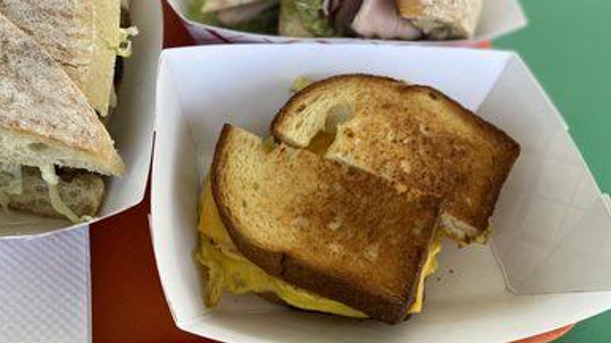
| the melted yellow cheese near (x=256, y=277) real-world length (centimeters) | 11.3 |
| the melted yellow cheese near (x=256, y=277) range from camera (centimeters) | 47.0 |
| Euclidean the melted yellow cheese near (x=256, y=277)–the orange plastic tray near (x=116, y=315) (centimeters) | 7.1 |
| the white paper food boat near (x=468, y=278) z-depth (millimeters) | 499 |
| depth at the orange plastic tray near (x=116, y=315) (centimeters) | 47.5 |
